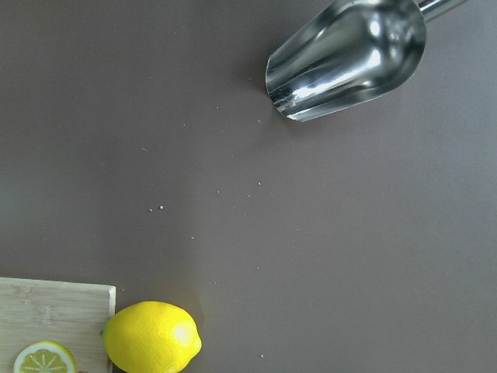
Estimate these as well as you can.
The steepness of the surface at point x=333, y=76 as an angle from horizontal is 12°.
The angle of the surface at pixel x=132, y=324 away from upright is 51°.
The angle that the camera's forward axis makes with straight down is 4°.
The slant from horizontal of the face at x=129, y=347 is 15°.
